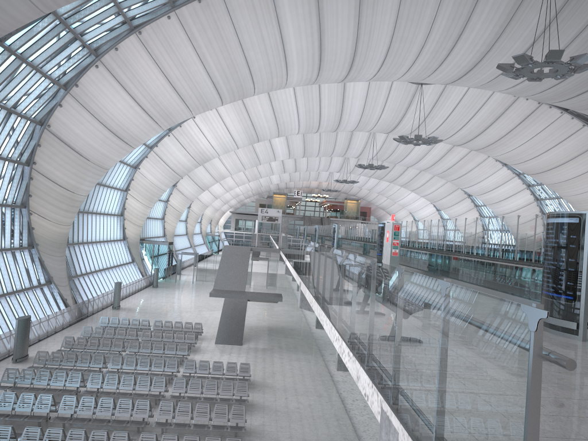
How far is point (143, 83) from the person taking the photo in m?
26.8

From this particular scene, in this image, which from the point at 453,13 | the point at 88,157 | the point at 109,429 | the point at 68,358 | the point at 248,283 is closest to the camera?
the point at 109,429

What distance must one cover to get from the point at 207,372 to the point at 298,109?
30095 millimetres

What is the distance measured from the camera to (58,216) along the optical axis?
2955cm

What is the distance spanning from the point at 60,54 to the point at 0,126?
413 centimetres

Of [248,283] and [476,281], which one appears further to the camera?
[248,283]

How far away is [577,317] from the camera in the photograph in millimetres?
7381

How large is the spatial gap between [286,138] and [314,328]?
3368 cm

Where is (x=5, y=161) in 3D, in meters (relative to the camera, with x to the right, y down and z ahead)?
(-13.77, -2.84, 24.30)

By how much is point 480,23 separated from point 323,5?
28.2 feet

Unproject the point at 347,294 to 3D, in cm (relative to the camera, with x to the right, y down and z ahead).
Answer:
(64, 90, 617)

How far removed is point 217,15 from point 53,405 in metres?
18.5

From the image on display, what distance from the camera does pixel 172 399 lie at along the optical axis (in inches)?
705

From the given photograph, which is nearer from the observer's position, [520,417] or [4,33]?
[520,417]

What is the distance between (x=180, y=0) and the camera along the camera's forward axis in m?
23.6

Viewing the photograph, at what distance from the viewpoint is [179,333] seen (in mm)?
24942

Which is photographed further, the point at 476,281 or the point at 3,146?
the point at 3,146

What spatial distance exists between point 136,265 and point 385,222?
3427cm

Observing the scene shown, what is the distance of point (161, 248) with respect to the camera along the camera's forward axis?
52.4 meters

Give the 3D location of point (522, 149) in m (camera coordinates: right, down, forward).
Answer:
(21.79, -6.81, 48.49)

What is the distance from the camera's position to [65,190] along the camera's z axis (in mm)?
29075

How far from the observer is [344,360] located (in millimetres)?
6069

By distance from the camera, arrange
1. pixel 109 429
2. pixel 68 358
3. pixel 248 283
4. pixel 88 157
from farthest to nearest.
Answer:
pixel 248 283, pixel 88 157, pixel 68 358, pixel 109 429
